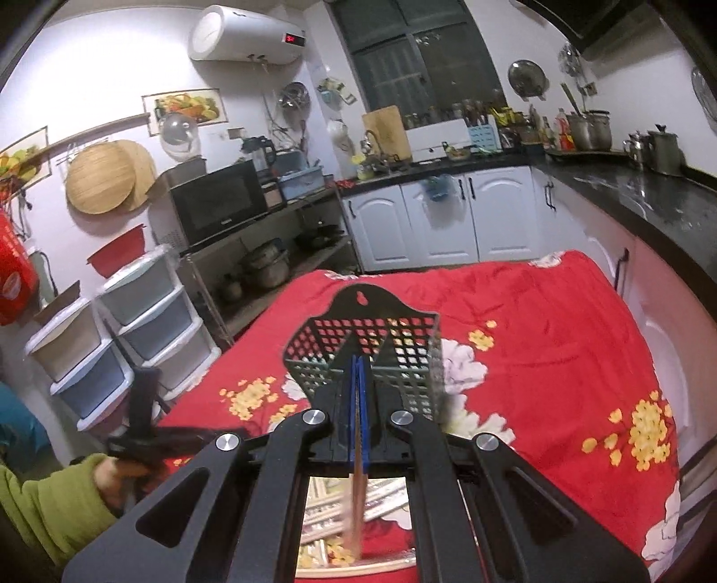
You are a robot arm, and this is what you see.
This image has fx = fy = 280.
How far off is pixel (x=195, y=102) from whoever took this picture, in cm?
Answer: About 115.3 centimetres.
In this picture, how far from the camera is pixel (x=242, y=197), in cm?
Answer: About 103.6 centimetres.
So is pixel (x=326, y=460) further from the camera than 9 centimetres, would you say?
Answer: No.
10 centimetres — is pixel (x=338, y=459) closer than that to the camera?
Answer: Yes.
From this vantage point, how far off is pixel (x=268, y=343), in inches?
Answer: About 22.3 inches.
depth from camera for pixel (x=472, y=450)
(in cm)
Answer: About 6.5 centimetres.
